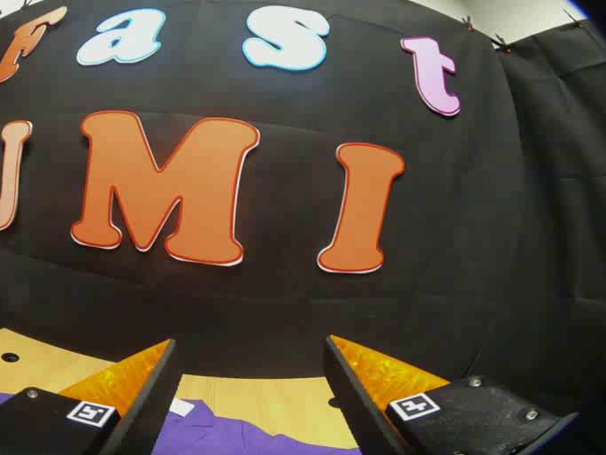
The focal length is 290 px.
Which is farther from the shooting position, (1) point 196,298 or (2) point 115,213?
(1) point 196,298

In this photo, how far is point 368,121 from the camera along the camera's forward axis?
536mm

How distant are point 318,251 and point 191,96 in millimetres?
419

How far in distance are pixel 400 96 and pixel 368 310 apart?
55.6cm

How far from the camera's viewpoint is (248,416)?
0.473 meters

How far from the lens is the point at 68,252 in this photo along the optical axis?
1.431 feet

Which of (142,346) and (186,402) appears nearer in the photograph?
(186,402)

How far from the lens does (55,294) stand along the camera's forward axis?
44.7cm

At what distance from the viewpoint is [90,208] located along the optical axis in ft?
1.396

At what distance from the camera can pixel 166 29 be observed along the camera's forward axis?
1.326 feet

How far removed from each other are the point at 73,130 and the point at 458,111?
888mm

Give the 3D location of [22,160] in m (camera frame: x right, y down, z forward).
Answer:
(-0.584, -0.164, 0.364)

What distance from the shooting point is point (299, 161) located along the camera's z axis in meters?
0.512

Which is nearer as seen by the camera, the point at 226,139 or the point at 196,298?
the point at 226,139

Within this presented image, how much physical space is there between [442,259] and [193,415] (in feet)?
2.274

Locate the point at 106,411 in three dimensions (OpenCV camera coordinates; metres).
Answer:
(-0.054, 0.066, 0.053)

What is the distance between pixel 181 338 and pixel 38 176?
0.519 metres

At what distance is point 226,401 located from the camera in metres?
0.519

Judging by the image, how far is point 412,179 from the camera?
58.8 cm

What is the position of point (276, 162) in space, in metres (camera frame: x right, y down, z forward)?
(-0.045, -0.133, 0.501)

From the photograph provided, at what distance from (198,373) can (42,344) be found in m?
0.466
